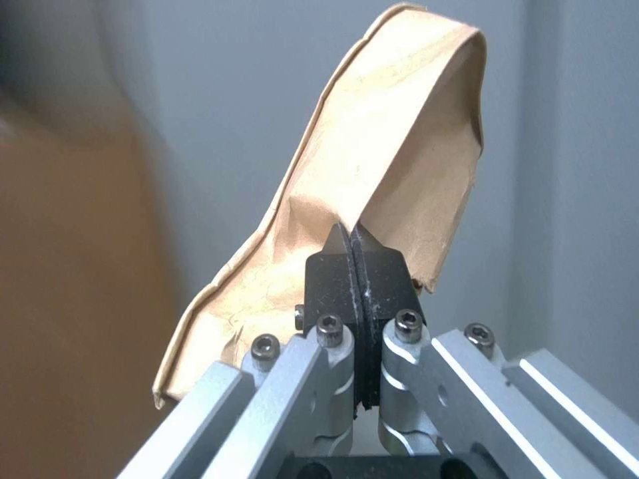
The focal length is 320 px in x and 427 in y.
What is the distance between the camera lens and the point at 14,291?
38.1 cm

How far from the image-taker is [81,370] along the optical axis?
0.454 meters

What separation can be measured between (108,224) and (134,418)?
0.815 feet

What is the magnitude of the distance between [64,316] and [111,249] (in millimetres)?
88

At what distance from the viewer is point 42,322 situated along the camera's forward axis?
40.8cm

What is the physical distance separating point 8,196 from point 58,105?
101 millimetres

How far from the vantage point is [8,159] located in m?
0.369

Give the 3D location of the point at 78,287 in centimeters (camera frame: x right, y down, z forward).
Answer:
(-33.5, 4.9, 44.3)

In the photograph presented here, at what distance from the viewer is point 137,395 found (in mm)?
535

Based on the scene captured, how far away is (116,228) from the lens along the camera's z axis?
1.586 feet

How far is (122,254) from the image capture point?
1.621 ft

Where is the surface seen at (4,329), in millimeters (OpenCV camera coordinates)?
(-371, 79, 376)

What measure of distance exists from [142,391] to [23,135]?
333 millimetres

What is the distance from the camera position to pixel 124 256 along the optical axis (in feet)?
1.632
